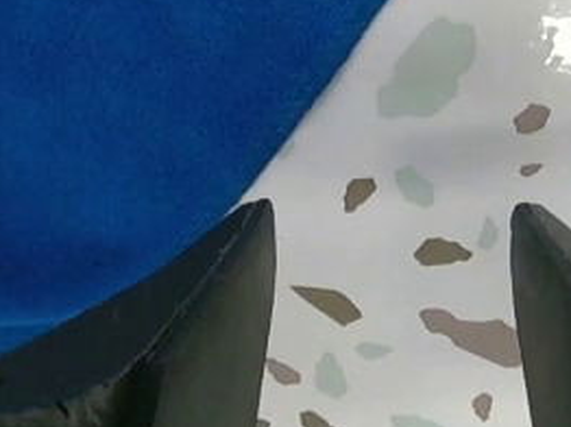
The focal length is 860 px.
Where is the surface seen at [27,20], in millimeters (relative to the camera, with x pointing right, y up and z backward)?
(-57, 43, -194)

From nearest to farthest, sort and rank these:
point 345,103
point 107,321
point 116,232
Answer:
1. point 107,321
2. point 345,103
3. point 116,232

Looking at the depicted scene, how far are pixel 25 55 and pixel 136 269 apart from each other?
0.057 meters

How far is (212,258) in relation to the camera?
0.117 meters

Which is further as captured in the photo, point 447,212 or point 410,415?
point 410,415

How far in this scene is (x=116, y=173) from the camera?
209 mm

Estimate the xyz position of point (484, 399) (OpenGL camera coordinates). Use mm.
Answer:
(52, -48, -224)

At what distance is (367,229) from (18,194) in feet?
0.275

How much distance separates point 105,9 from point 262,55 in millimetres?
36

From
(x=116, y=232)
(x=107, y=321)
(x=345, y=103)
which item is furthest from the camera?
(x=116, y=232)

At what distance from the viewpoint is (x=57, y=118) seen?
204 mm

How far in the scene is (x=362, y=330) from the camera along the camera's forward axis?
0.220m

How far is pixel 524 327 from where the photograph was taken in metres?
0.134

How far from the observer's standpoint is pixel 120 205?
0.696ft

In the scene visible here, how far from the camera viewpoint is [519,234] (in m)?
0.142

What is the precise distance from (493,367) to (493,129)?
0.213 ft

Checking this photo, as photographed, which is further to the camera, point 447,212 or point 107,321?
point 447,212

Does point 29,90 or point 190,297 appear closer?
point 190,297

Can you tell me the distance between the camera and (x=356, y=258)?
0.211m

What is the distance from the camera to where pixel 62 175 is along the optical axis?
0.211 m

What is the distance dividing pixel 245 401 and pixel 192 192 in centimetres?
8.9

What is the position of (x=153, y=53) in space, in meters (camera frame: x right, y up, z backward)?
(-0.029, 0.036, -0.194)

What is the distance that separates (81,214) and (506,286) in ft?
0.342
